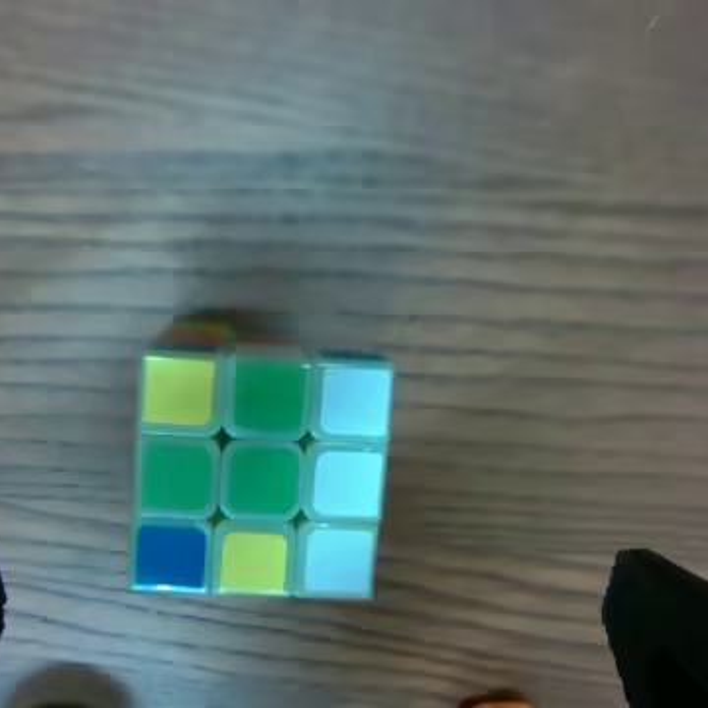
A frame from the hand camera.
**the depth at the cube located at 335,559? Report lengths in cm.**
Depth: 14.8 cm.

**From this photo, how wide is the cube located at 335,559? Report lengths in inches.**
I'd say 0.7 in.

